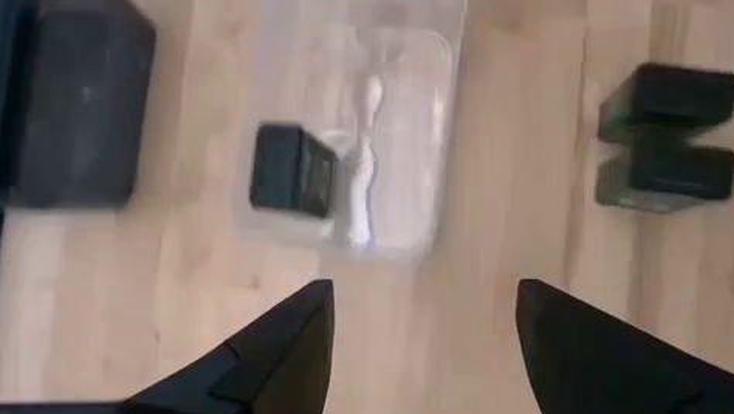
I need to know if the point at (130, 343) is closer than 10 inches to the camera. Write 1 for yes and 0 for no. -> 0
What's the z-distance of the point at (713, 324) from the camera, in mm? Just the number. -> 349
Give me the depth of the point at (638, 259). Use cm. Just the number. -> 36.2
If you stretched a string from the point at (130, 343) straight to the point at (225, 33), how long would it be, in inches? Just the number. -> 10.9
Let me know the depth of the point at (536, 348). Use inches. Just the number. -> 3.7
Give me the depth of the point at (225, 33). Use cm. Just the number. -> 43.8
